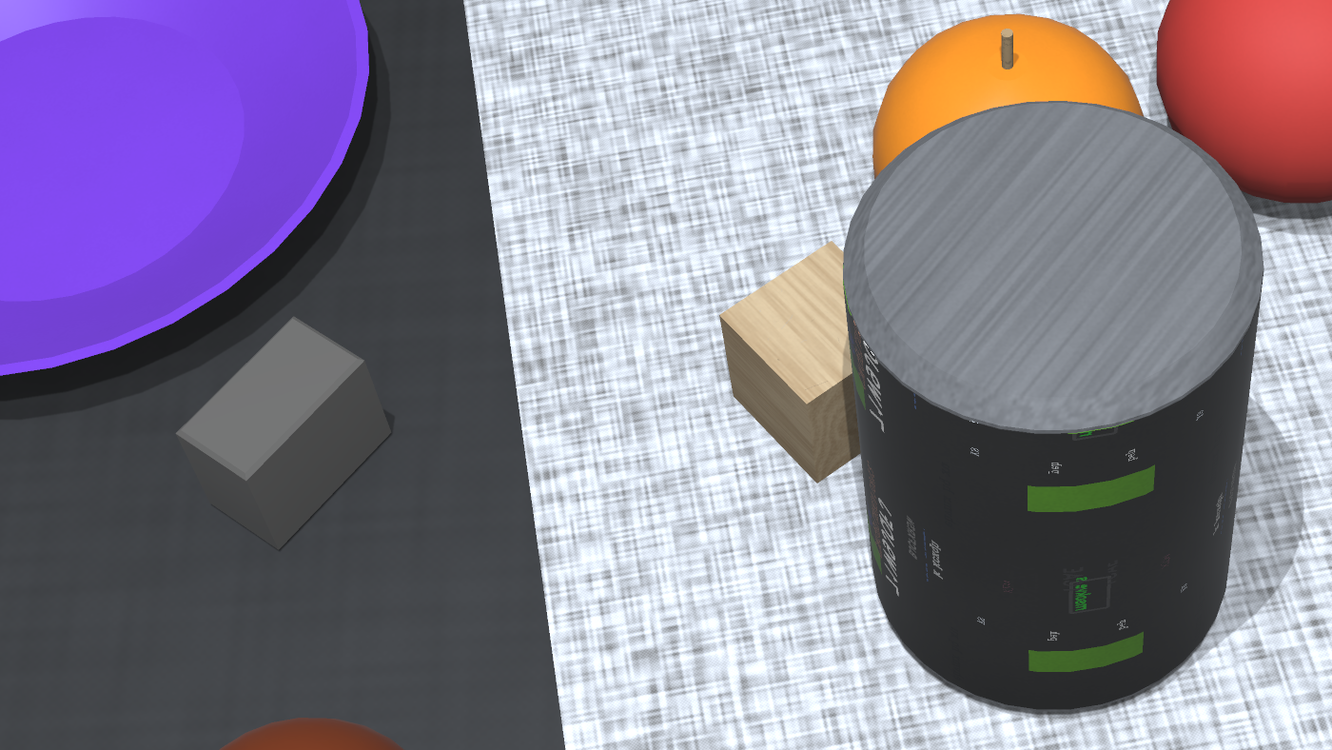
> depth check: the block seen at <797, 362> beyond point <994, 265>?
yep
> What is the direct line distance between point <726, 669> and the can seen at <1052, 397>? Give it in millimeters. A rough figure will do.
129 mm
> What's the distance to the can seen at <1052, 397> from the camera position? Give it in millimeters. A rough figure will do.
427 mm
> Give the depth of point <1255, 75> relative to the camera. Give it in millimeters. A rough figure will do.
541 mm
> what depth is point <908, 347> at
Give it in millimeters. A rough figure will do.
437 mm
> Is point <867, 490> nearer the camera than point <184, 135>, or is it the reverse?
point <867, 490>
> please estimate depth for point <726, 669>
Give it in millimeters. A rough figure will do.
530 mm
